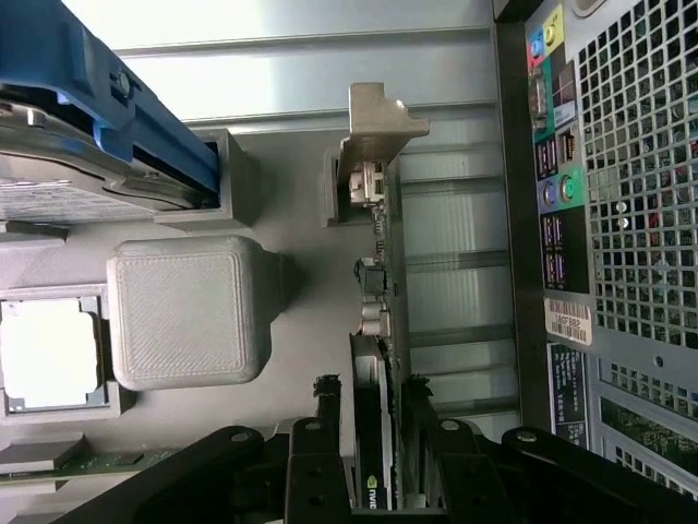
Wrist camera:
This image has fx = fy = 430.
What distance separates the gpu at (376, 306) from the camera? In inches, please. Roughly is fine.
Around 6 in.
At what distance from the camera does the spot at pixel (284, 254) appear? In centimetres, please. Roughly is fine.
Around 22 cm.
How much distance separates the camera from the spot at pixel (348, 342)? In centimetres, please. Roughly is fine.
Around 22 cm.
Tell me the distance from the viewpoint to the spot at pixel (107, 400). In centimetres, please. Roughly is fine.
Around 21 cm.
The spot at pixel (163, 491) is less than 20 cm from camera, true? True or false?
True.
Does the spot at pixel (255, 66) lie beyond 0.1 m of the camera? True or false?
True.
